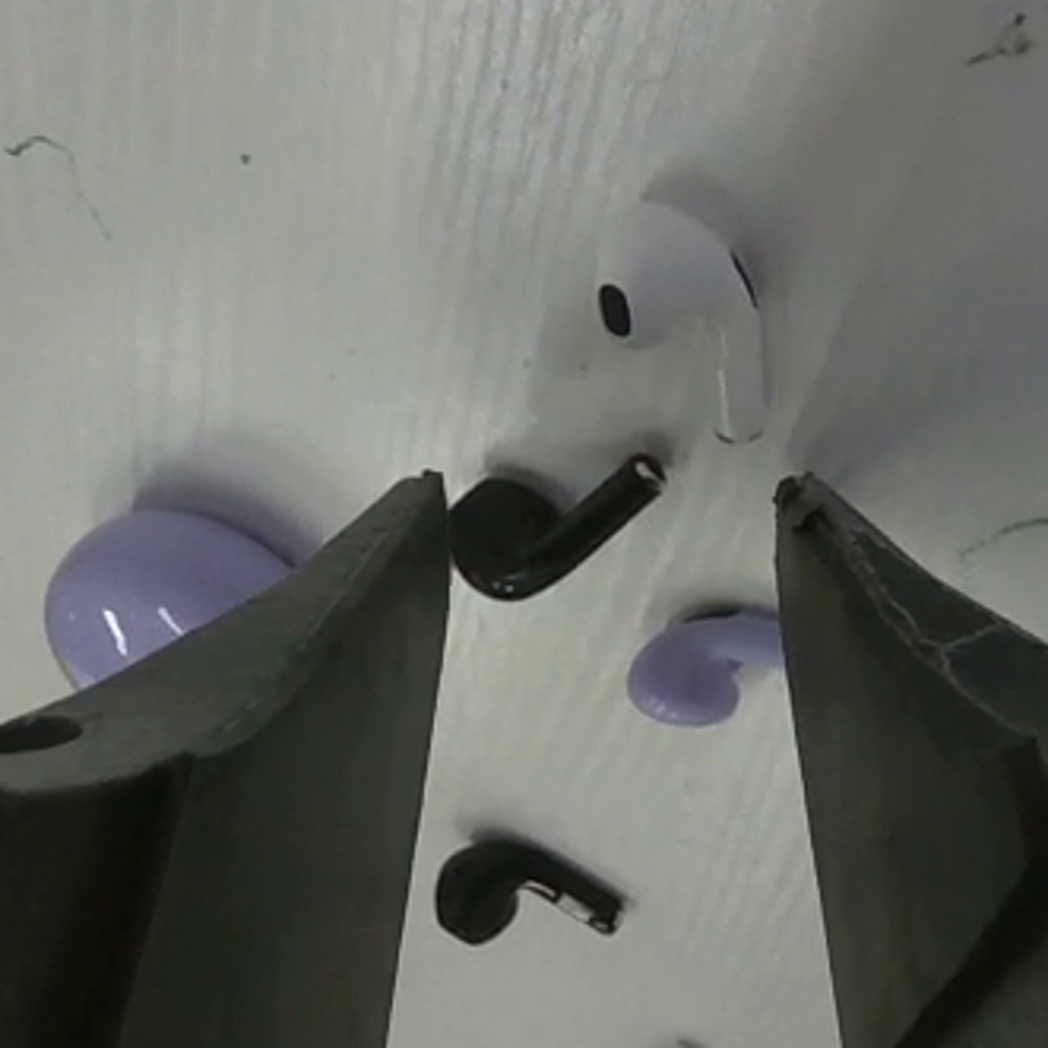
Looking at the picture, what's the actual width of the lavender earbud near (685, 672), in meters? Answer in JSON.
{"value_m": 0.013}
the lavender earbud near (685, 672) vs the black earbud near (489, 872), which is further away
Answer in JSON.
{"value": "black earbud"}
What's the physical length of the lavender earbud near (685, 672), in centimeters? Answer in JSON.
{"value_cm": 2.1}
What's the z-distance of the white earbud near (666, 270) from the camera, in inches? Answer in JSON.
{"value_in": 5.5}
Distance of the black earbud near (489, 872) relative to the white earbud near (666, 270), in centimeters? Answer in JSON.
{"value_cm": 12.9}
